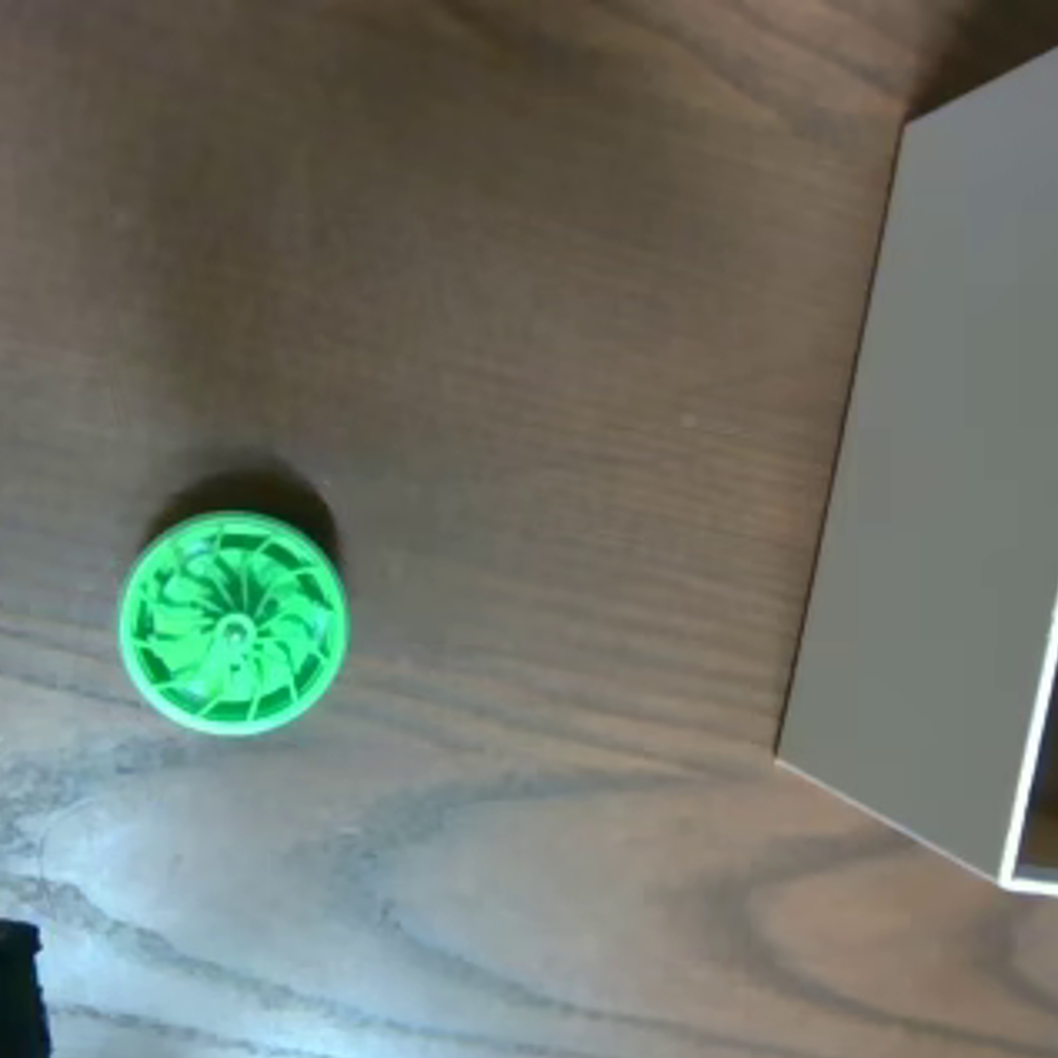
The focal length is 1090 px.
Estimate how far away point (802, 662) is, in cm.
31.5
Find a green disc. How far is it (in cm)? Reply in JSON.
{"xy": [228, 629], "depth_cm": 24.7}
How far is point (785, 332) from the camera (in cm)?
30.5
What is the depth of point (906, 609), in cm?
26.7
